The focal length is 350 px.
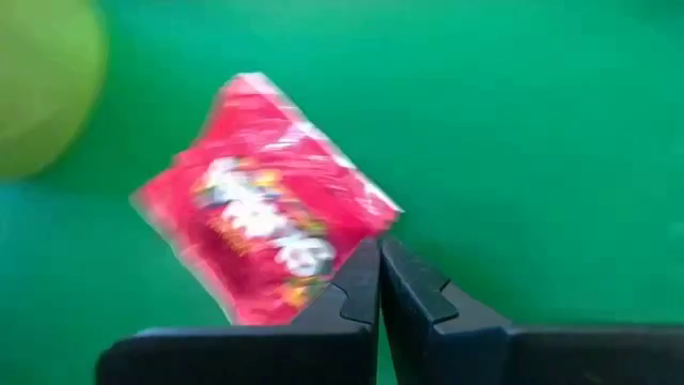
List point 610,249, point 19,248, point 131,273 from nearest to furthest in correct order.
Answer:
point 610,249
point 131,273
point 19,248

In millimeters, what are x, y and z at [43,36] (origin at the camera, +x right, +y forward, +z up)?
(-125, 141, 65)

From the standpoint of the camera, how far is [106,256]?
0.520 feet

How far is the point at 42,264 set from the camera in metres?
0.170

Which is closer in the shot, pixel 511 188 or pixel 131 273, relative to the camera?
pixel 511 188

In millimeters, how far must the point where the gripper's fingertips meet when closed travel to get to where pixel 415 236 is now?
15

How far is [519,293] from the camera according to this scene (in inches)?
4.17

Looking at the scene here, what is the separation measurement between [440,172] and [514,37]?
2.05 inches

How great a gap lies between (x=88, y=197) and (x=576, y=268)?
0.678ft

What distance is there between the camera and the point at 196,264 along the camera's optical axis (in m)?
0.134

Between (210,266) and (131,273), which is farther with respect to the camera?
(131,273)

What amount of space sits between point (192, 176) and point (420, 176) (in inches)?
3.36

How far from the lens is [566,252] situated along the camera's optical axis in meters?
0.103

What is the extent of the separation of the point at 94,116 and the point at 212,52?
0.071 meters

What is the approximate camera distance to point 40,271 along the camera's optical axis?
16.9 cm

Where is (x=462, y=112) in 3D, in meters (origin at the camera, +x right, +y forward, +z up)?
(0.039, 0.118, 0.028)

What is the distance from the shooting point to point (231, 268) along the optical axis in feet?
0.419

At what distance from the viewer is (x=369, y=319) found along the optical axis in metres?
0.059

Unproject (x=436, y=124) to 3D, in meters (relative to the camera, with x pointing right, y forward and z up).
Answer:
(0.031, 0.121, 0.024)

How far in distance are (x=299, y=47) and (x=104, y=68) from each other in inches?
4.19

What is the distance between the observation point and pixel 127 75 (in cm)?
17.1

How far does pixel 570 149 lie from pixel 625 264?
37 mm

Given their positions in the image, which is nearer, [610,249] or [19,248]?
[610,249]

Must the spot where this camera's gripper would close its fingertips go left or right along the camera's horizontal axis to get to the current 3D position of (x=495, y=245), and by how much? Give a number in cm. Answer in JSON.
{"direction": "right", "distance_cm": 3.6}

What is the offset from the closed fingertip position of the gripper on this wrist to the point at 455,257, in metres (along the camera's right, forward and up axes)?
(0.024, 0.004, -0.002)

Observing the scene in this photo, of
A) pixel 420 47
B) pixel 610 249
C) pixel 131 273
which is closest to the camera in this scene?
pixel 610 249

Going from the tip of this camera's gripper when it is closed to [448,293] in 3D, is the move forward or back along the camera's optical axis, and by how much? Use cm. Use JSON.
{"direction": "back", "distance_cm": 4.1}
